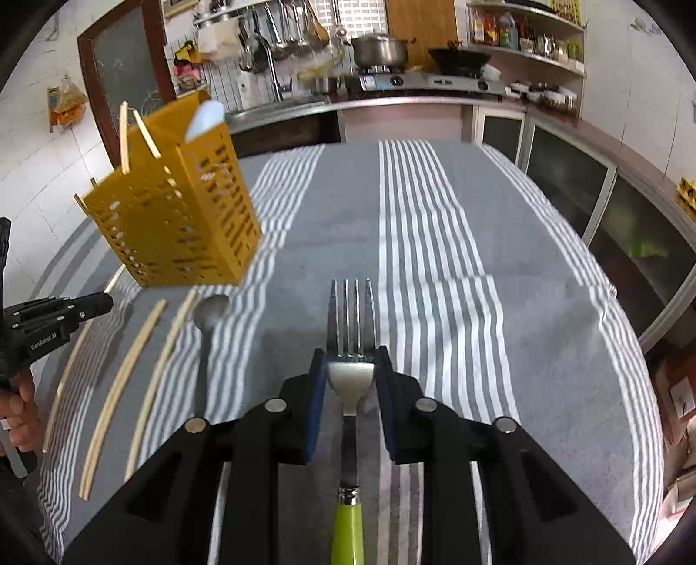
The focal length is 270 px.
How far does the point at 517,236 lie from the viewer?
0.208m

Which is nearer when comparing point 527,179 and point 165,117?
point 165,117

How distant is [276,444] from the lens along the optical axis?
63mm

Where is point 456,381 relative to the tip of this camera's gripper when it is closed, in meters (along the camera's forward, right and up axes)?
(0.010, 0.061, -0.019)

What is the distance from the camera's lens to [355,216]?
257mm

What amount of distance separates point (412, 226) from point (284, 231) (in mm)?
123

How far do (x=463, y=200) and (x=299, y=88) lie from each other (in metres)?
1.269

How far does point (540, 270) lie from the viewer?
0.584ft

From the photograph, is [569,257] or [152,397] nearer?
[152,397]

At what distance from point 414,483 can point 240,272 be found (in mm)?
204

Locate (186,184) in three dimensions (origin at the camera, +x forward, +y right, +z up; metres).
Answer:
(0.149, -0.110, 0.069)

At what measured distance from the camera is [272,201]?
1.002 feet

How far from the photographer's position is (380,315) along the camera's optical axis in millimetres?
177

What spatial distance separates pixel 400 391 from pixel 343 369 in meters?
0.031

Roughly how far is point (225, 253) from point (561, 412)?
10.38 inches

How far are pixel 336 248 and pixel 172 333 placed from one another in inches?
6.25

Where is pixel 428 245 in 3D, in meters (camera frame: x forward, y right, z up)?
(0.217, 0.067, 0.034)

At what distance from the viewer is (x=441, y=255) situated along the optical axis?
0.678 ft

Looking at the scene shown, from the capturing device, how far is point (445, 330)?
0.162 m

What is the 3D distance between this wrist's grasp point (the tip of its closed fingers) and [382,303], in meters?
0.064

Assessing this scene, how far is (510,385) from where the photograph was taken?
0.425ft

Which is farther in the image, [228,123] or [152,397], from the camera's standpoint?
[228,123]

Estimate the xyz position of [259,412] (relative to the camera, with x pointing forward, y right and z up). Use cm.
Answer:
(7.1, -2.7, -3.8)

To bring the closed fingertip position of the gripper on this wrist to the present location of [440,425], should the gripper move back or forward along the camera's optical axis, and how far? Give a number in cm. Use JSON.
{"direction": "back", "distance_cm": 6.4}

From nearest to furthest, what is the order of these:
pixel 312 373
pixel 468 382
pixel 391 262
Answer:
pixel 312 373 → pixel 468 382 → pixel 391 262

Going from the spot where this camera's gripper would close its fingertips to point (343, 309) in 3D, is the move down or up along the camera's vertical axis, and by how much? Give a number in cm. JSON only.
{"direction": "up", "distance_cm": 2.6}

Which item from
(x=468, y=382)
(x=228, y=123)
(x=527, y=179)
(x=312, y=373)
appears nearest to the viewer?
(x=312, y=373)
